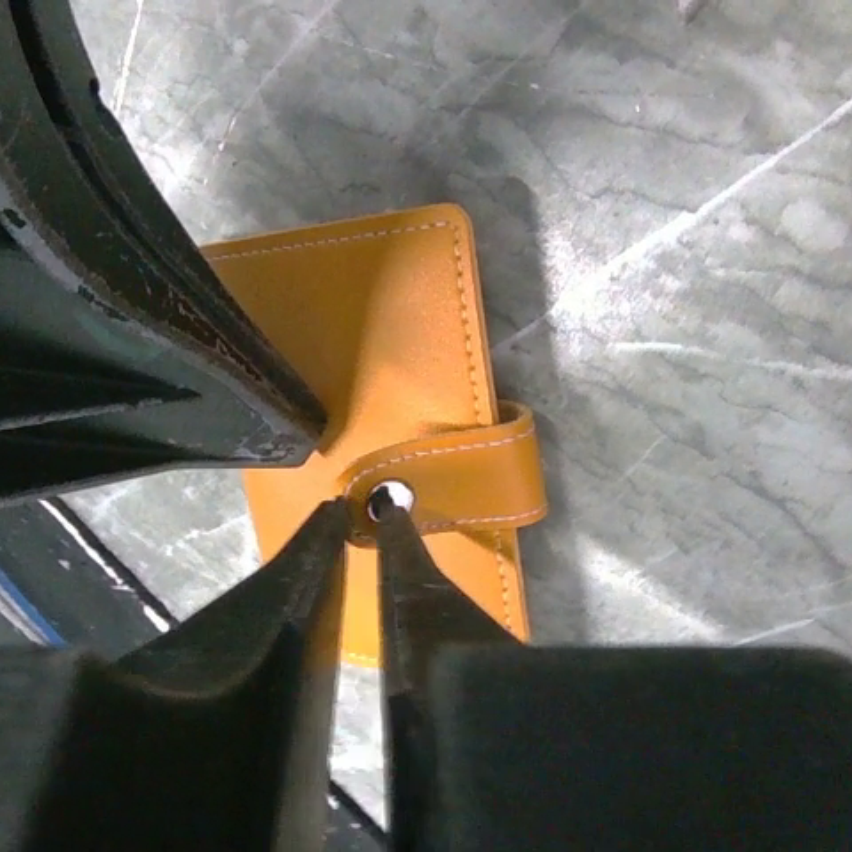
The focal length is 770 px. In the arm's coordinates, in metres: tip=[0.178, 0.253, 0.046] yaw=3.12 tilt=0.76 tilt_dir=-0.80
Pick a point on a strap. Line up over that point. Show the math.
Strap: pixel (473, 471)
Where the gripper would land: (376, 508)
Gap right in the picture ≈ 0.016 m
Gap up in the picture ≈ 0.008 m
Picture right, in the arm's axes = (cos(yaw), sin(yaw)) = (cos(3.12), sin(3.12)) = (-1.000, 0.022)
Picture up, in the arm's axes = (-sin(yaw), cos(yaw)) = (-0.022, -1.000)
Move = gap right × picture right + gap up × picture up = 0.016 × (-1.000, 0.022) + 0.008 × (-0.022, -1.000) = (-0.016, -0.008) m
Target = tip + move = (0.178, 0.253) + (-0.016, -0.008) = (0.162, 0.245) m
Length of the move = √((-0.016)² + (-0.008)²) = 0.018 m
Lined up before the move (within 0.02 m)? 0.018 < 0.02, so yes
